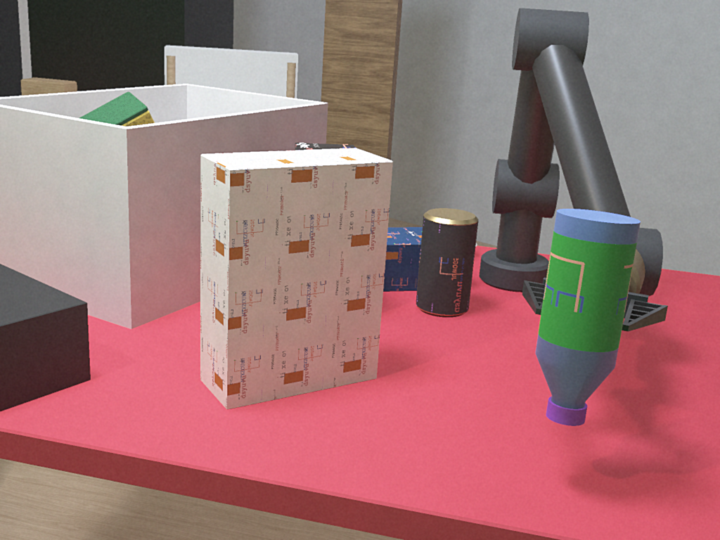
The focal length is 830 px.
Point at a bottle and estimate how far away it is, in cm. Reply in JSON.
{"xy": [583, 306], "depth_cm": 59.7}
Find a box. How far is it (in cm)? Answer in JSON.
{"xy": [291, 271], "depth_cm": 73.7}
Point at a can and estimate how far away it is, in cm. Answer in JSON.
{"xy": [446, 262], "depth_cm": 97.6}
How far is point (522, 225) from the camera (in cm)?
109.7
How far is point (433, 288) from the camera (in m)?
0.99
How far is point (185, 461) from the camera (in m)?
0.66
